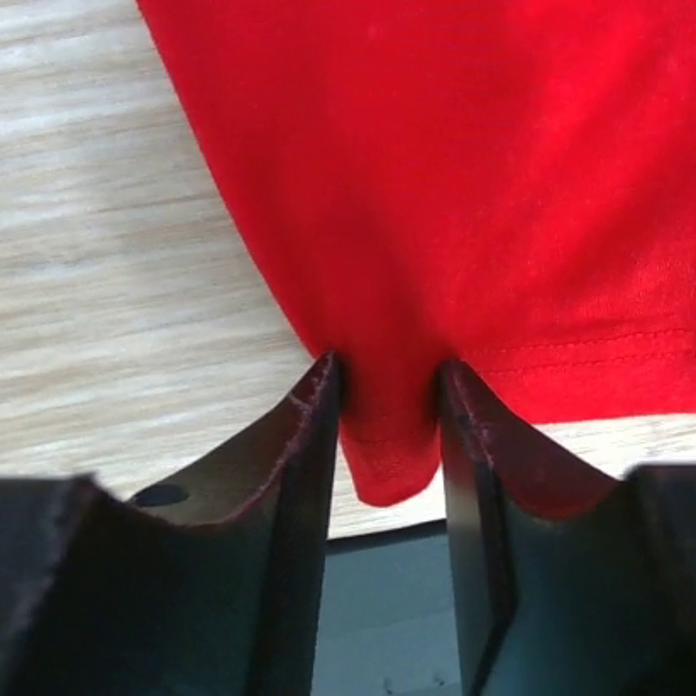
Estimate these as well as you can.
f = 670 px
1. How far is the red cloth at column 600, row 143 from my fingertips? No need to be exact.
approx 0.07 m
